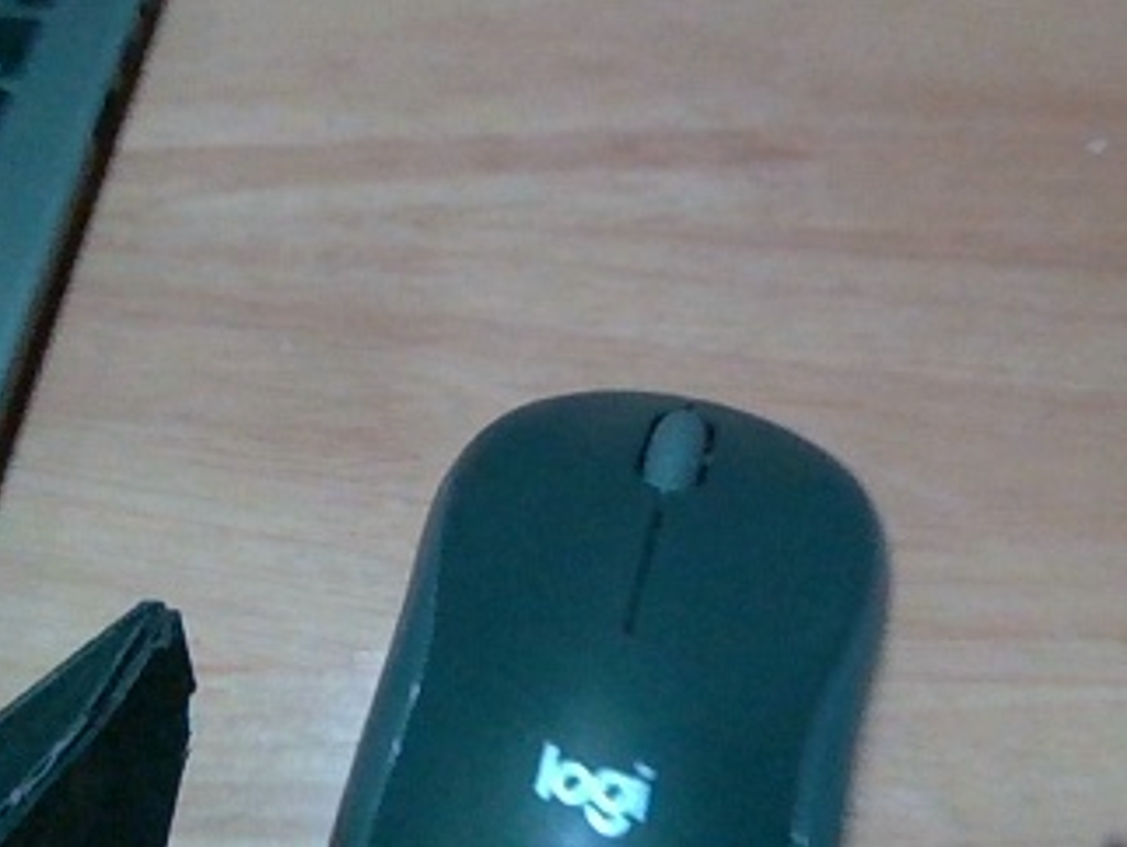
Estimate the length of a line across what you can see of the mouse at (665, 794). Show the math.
True size ~ 5.3 cm
Opposite edges: (357, 749), (846, 821)
Size in the image = sqrt((846 - 357)**2 + (821 - 749)**2) = 494 px
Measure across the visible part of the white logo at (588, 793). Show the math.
True size ~ 1.1 cm
Opposite edges: (537, 780), (646, 808)
Size in the image = sqrt((646 - 537)**2 + (808 - 780)**2) = 113 px
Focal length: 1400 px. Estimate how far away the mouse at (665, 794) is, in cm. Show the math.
Distance from the camera = focal length * true size / size in the image = 1400 * 5.3 / 494 = 15.0 cm
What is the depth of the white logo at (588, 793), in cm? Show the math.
Distance from the camera = focal length * true size / size in the image = 1400 * 1.1 / 113 = 13.6 cm
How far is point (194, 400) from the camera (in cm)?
20.8
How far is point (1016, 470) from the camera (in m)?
0.212
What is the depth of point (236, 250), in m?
0.226
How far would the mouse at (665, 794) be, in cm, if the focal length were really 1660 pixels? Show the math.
Distance from the camera = focal length * true size / size in the image = 1660 * 5.3 / 494 = 17.8 cm
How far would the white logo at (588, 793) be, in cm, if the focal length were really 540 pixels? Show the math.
Distance from the camera = focal length * true size / size in the image = 540 * 1.1 / 113 = 5.3 cm
